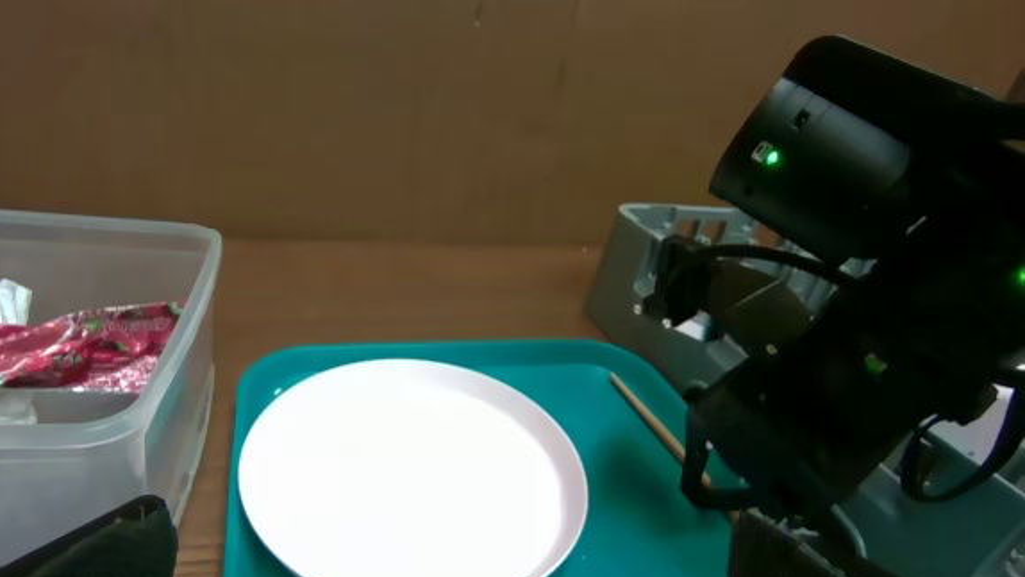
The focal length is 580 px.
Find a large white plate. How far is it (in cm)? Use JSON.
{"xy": [415, 490], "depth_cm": 32.1}
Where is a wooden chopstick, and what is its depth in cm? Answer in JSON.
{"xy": [670, 440], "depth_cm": 39.5}
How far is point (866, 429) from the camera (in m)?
0.23
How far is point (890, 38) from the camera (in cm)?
67.1
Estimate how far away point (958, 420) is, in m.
0.22
